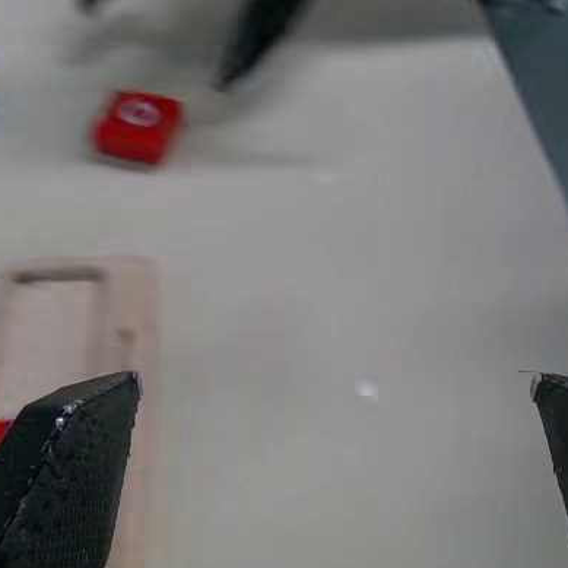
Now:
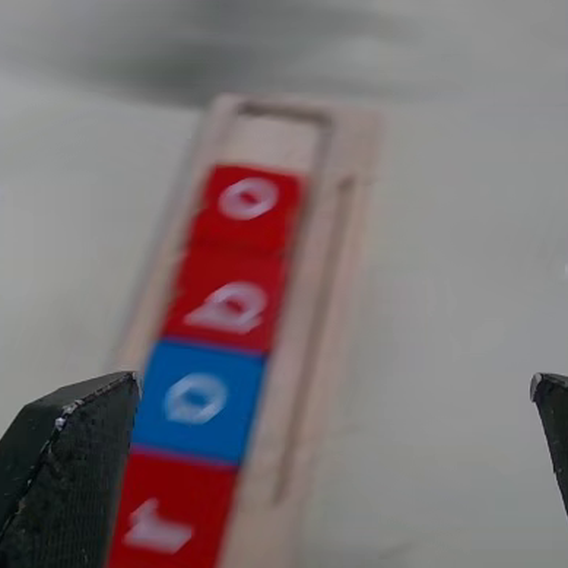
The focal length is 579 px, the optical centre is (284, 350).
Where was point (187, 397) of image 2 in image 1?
out of view
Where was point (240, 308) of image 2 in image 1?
hidden
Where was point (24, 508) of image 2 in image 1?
on the gripper
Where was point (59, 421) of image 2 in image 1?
on the gripper
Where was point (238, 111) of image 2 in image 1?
[21, 266]
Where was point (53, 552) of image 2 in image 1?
on the gripper
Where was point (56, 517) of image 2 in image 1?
on the gripper
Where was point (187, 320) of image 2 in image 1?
out of view
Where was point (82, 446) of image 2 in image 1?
on the gripper
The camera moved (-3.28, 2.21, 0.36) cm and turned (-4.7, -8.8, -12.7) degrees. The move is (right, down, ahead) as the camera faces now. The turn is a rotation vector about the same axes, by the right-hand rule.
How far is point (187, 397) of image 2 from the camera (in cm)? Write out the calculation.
Match in image 1: out of view, so can't triangulate
Estimated depth ≈ 14.7 cm
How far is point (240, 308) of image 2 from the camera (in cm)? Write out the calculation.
Match in image 1: hidden, so can't triangulate
Estimated depth ≈ 16.0 cm
